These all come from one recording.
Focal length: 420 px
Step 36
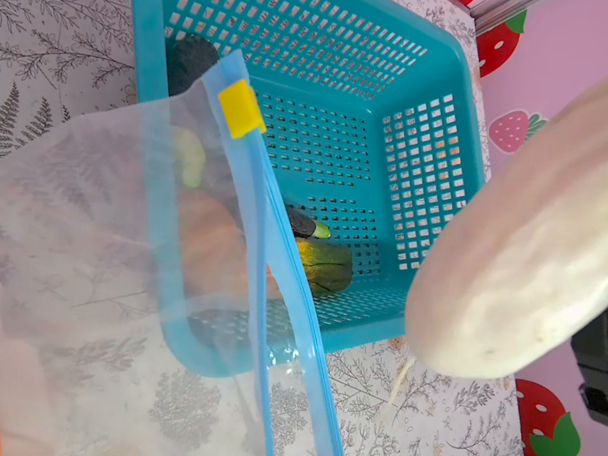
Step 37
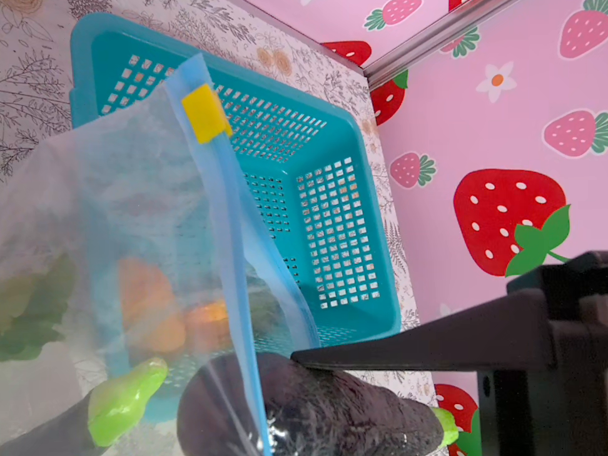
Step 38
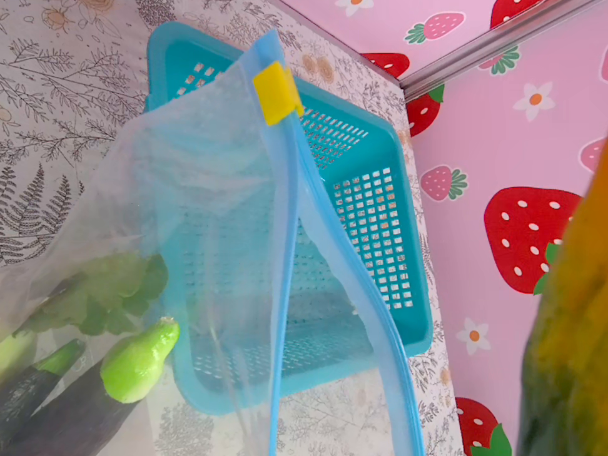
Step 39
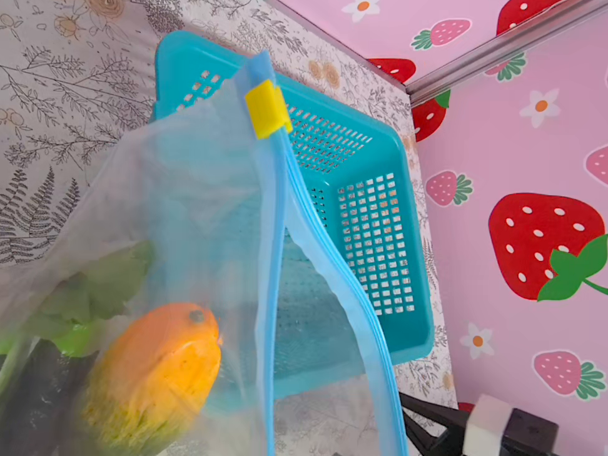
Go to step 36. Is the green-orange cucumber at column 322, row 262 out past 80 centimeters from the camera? No.
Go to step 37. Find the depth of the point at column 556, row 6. 72 centimeters.
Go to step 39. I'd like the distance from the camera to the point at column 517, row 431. 27 centimeters.
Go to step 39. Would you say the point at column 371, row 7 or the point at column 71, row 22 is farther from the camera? The point at column 371, row 7.
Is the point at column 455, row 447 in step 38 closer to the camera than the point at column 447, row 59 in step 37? Yes.
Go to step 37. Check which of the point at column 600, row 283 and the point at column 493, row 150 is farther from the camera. The point at column 493, row 150.
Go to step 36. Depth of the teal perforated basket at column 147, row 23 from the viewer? 22 centimeters.
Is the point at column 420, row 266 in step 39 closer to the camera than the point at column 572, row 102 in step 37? Yes.
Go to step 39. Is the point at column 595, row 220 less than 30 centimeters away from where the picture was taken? No.
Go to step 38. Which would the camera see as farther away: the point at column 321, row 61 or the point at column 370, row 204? The point at column 321, row 61.
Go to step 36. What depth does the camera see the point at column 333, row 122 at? 47 centimeters.
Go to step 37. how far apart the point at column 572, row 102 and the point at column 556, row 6 15 centimeters.
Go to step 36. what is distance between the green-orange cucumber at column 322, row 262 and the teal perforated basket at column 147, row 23 21 centimeters.
